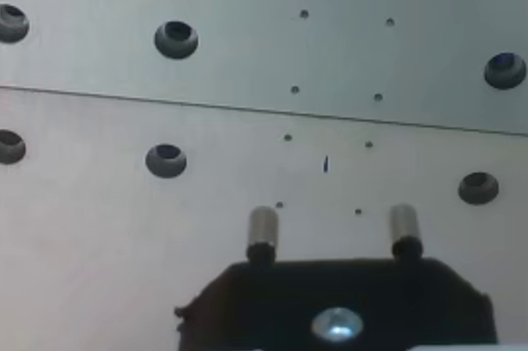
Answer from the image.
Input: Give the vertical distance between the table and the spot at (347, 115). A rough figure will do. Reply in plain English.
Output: Its height is 0.00 m.
